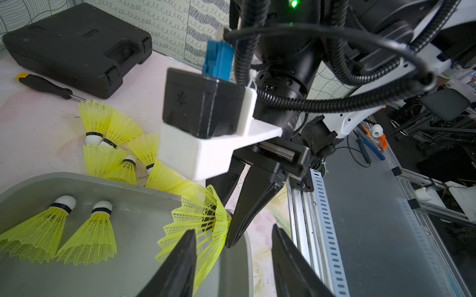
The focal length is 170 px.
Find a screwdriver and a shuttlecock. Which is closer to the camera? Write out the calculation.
Screwdriver: pixel (45, 88), depth ~ 34.0 cm
Shuttlecock: pixel (100, 238), depth ~ 22.7 cm
Comparison: 22.7 < 34.0
Closer to the camera: shuttlecock
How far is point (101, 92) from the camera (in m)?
0.371
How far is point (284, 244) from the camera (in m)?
0.080
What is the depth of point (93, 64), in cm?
35.4
